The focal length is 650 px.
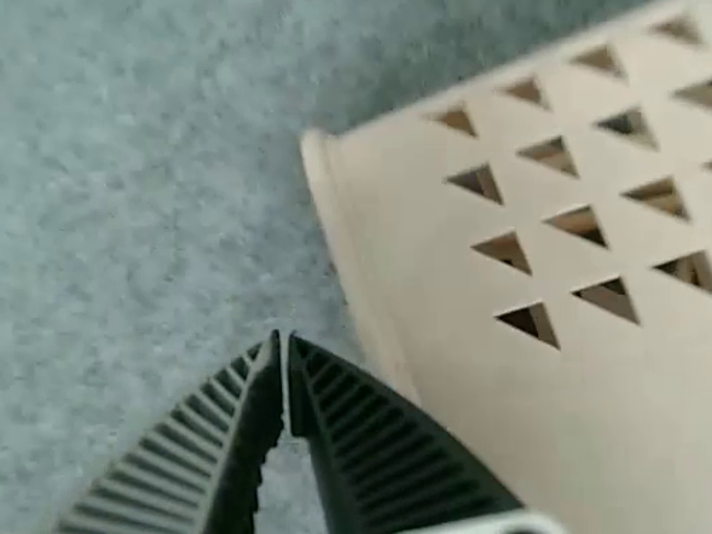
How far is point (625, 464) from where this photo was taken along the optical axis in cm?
13.0

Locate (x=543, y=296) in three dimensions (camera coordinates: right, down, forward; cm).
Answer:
(3.9, 0.6, 13.7)

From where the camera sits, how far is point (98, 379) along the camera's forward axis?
21.3 cm

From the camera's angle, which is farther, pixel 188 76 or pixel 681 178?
pixel 188 76

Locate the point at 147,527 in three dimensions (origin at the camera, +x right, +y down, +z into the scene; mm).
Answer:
(-26, 33, 82)

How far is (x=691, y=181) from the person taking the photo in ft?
0.433

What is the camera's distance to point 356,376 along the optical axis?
118mm

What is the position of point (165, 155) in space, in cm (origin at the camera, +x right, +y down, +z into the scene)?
(-6.1, -3.6, 20.4)

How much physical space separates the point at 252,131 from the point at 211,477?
125mm

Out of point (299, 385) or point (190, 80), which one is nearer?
point (299, 385)

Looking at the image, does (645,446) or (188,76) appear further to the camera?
(188,76)

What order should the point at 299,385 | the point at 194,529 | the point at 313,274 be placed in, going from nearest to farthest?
the point at 194,529, the point at 299,385, the point at 313,274

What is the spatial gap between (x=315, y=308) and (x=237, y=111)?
0.065 metres

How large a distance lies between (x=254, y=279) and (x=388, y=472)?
0.113 meters

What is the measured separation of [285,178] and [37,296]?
9.9 centimetres

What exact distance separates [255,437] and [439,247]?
0.197 feet

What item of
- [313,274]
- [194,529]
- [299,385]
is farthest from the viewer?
[313,274]

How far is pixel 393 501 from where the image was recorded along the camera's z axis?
0.292 feet

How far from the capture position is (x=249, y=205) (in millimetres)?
197

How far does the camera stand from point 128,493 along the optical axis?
0.088 m

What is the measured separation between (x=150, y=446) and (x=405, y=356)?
0.206 ft

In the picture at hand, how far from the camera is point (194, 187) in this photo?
201 millimetres

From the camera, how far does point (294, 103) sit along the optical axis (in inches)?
7.50
